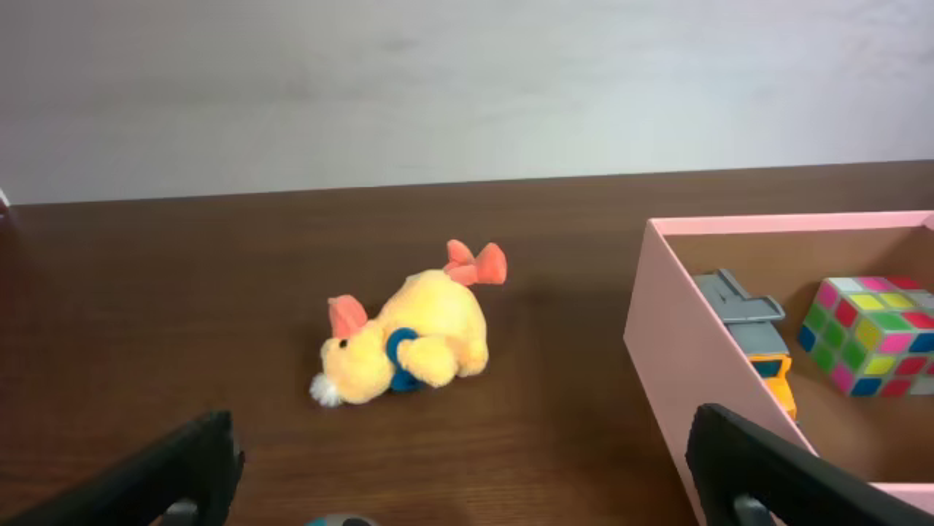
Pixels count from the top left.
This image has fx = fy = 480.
Prompt: In 3D, how far are the fingertips from the colour cube? Roughly is fine.
Response: 32 cm

Prompt: Should the end effector go left or right so it's aligned with the yellow plush duck?
Response: Left

Prompt: What's the along-axis gap between the gripper tips and the yellow plush duck? Roughly is fine.
Response: 17 cm

